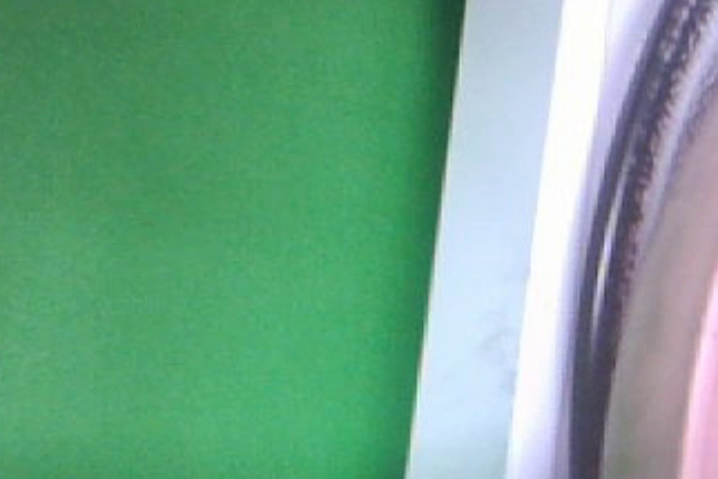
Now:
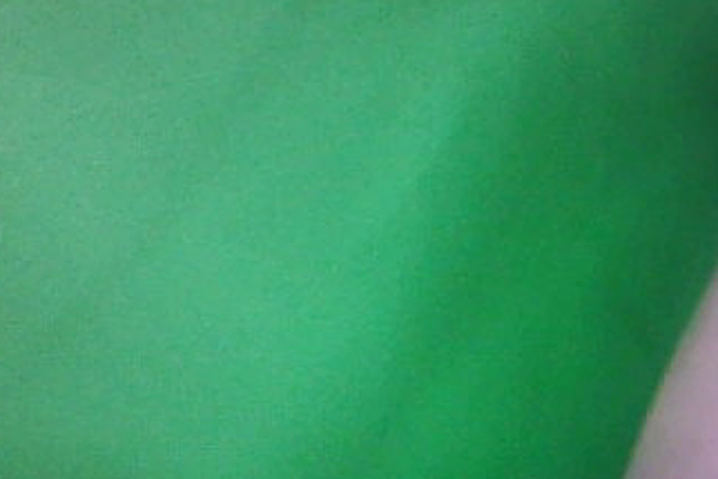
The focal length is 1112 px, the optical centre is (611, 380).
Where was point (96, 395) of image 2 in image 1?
out of view
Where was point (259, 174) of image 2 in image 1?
out of view
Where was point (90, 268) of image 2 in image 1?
out of view
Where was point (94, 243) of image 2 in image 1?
out of view
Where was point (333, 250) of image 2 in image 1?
out of view
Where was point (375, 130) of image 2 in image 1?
out of view
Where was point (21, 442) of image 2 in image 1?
out of view
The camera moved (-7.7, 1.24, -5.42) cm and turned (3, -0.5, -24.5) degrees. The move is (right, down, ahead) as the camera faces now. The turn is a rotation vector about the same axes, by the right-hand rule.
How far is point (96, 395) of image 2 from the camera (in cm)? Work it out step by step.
Match in image 1: out of view, so can't triangulate
Depth by eye ≈ 15.9 cm
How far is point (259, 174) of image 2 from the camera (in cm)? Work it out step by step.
Match in image 1: out of view, so can't triangulate
Depth by eye ≈ 16.5 cm
